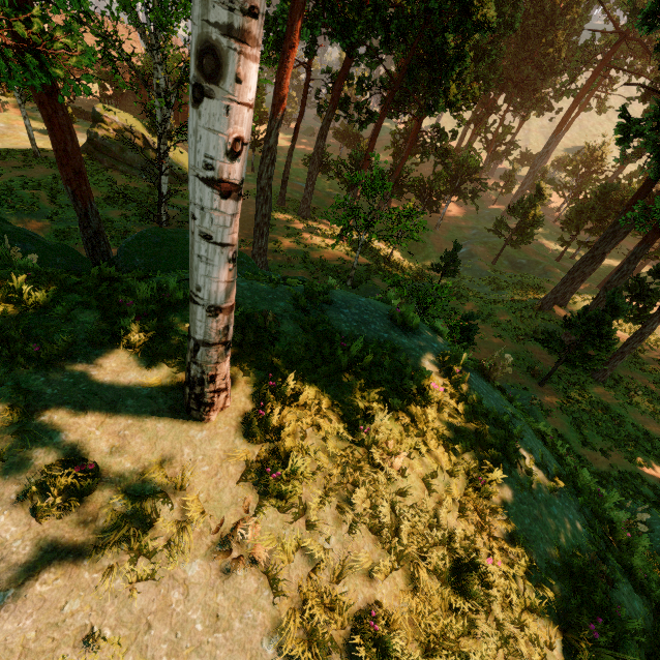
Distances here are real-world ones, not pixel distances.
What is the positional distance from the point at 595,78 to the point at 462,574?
5398cm

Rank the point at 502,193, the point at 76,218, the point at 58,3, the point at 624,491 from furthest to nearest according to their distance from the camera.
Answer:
1. the point at 502,193
2. the point at 76,218
3. the point at 624,491
4. the point at 58,3

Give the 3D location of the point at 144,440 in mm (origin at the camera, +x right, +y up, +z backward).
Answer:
(-2013, -1196, -3590)

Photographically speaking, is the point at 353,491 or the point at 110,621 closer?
the point at 110,621

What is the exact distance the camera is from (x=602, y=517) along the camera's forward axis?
6.00 metres

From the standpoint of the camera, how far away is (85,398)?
3.65 m

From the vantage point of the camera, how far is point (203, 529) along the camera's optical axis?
10.3ft

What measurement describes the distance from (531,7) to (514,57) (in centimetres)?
501

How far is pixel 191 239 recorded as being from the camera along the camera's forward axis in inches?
105

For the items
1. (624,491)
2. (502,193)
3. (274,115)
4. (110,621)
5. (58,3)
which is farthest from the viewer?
(502,193)

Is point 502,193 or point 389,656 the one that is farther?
point 502,193

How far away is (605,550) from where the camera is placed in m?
5.40

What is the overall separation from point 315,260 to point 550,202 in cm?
5477

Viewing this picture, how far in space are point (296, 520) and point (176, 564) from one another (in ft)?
3.70

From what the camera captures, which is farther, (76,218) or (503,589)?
(76,218)

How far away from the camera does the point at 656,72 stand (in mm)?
47195

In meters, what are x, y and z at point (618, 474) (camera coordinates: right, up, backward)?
(12.89, -6.46, -14.80)

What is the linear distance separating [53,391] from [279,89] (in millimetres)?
17602

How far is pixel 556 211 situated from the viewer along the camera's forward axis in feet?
183

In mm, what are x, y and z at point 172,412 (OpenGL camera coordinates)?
(-1863, -973, -3910)

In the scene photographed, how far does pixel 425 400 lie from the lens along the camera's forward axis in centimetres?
521

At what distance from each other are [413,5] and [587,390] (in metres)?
28.8

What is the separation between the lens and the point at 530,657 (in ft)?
11.4
